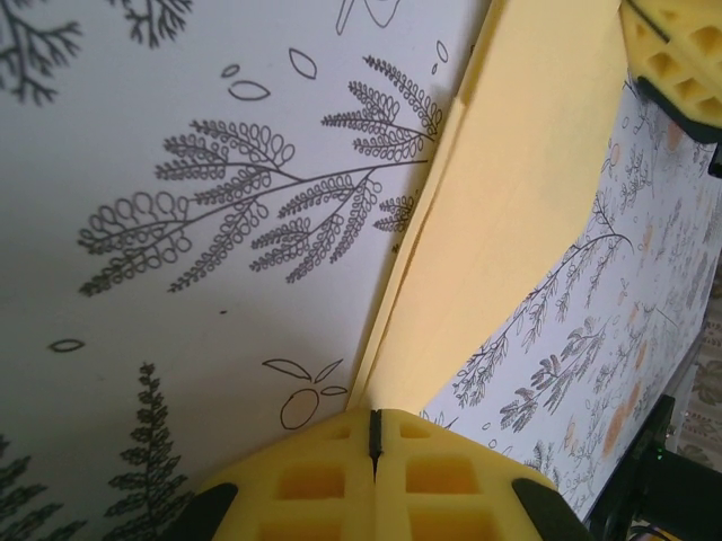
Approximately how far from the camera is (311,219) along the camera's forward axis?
7.3cm

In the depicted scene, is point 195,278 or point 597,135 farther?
point 597,135

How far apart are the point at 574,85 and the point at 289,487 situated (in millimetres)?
131

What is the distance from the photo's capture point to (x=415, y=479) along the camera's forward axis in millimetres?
71

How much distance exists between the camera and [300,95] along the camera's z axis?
6.6 cm

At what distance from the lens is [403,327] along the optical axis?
9.6 cm

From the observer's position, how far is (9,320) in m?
0.047

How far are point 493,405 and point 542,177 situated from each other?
0.241 feet

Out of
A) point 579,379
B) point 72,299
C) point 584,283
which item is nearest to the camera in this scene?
point 72,299

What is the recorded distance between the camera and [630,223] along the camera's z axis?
210 mm

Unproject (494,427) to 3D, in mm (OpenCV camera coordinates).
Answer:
(44, 53, 148)

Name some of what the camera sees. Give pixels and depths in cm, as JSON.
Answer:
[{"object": "paper", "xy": [509, 192], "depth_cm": 11.6}]

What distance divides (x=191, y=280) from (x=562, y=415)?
193 millimetres

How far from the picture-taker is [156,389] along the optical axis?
6.0 centimetres

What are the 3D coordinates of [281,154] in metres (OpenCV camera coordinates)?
(-0.013, -0.017, 0.066)

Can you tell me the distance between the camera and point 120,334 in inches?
2.17

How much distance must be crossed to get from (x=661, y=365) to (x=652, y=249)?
0.182m

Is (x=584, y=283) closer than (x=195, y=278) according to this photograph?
No
